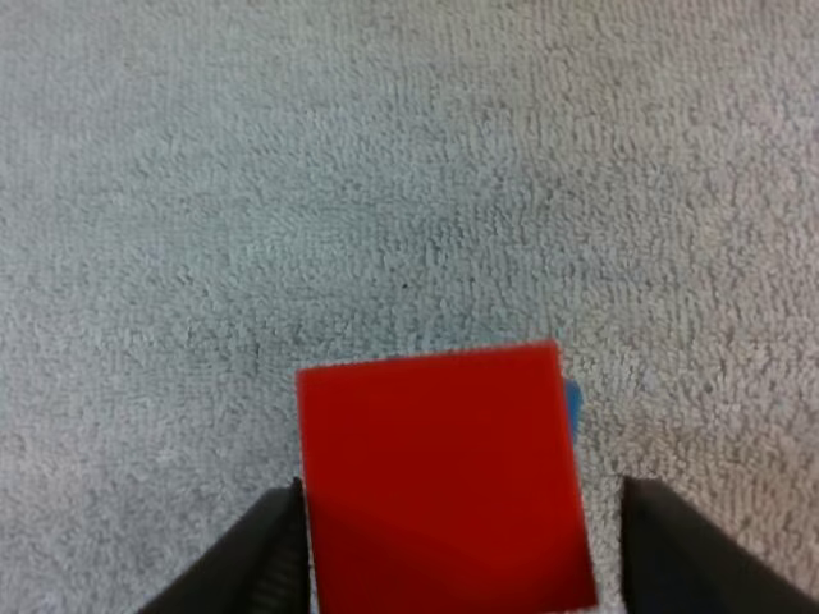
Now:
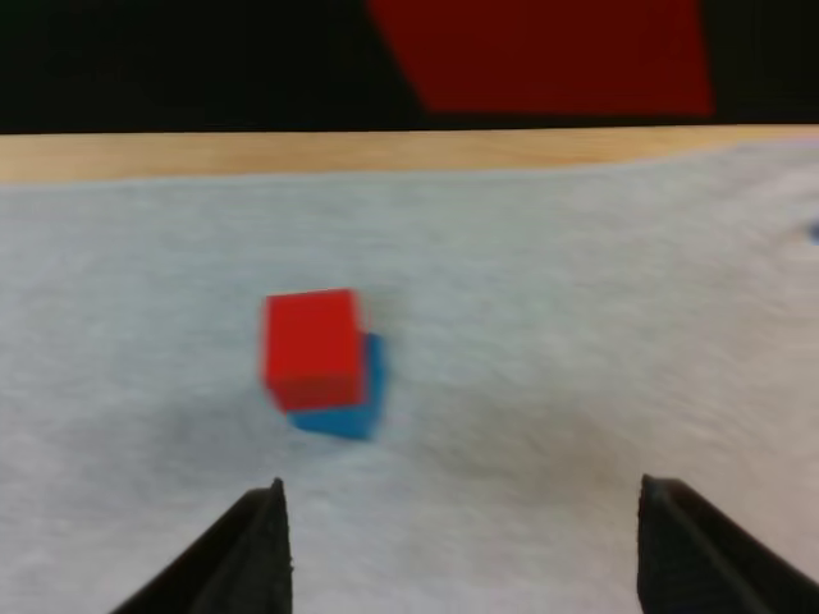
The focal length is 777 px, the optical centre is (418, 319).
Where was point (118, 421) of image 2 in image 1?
[35, 524]
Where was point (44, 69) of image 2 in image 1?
out of view
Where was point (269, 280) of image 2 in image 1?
[313, 193]
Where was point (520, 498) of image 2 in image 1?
out of view
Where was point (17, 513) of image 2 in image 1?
out of view
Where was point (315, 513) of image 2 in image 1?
out of view
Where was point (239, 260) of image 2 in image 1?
[245, 146]
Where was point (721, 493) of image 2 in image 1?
out of view
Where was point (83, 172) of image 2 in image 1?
out of view
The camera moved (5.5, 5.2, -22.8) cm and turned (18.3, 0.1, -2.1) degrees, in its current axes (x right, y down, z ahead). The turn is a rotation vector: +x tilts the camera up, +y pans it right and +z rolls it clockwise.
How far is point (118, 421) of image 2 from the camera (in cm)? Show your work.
Same point in image 1: (35, 524)
Lens distortion: small
Corrected for the turn = (35, 524) rotated by (-18.3, -0.1, 2.1) degrees = (-38, 808)
Shift in y = 808 - 421 = 387 px
Pixels from centre = 808 - 319 = 489 px
Depth = (focal length × move down - pixels from centre × move ahead) / shift = (777 × 5.2 - 489 × (-22.8)) / 387 = (4040.4 - (-11149.2)) / 387 = 15189.6 / 387 = 39.2 cm
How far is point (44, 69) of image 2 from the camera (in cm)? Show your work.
Same point in image 1: out of view, so can't triangulate
Depth by eye ≈ 49.1 cm
